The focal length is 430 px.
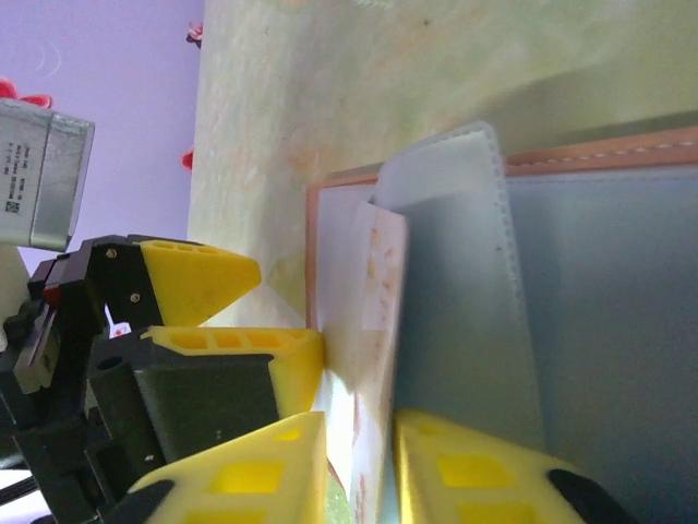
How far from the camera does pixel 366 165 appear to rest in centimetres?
14.8

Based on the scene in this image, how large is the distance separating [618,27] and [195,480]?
0.335 ft

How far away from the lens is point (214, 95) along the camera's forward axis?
43.0 centimetres

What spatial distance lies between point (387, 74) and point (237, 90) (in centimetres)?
23.3

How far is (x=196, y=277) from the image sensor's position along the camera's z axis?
0.229 meters

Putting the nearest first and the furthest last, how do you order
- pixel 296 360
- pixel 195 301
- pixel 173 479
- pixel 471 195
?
1. pixel 173 479
2. pixel 471 195
3. pixel 296 360
4. pixel 195 301

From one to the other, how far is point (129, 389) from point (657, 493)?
0.378ft

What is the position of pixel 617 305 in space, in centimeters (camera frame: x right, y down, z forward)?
(4.5, 0.7, 7.1)

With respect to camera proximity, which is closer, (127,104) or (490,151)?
(490,151)

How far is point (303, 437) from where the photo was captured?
0.254 ft

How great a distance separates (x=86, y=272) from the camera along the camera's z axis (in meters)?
0.172

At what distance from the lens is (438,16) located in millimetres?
117

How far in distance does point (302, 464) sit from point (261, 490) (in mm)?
11

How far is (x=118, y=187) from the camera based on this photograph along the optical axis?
581mm

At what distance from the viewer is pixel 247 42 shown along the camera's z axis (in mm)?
316

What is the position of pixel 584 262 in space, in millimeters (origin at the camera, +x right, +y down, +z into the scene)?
(42, 0, 76)

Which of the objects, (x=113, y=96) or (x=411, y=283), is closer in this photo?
(x=411, y=283)

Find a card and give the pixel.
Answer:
(382,273)
